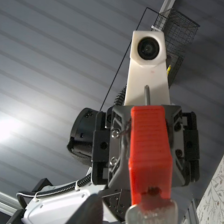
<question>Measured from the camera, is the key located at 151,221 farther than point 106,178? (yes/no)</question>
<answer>No</answer>
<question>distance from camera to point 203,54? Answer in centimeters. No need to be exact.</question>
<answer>64 cm</answer>
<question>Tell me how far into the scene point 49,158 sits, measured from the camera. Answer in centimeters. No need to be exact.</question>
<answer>84 cm</answer>
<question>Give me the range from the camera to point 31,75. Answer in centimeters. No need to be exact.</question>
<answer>78 cm</answer>
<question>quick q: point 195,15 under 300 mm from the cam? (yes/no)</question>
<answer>No</answer>
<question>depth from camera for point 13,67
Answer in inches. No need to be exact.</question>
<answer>31 in</answer>
